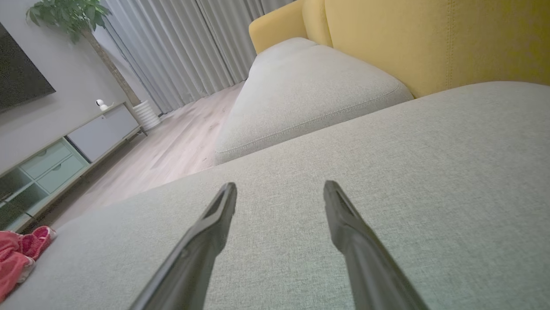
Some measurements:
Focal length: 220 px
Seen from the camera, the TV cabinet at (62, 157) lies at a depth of 181.6 centimetres.
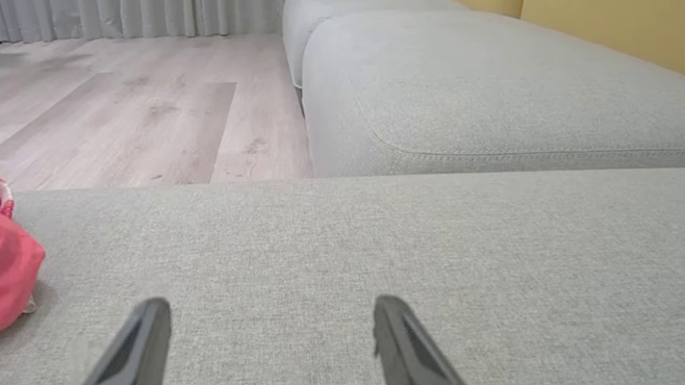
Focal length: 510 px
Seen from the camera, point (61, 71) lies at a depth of 256.4 centimetres.
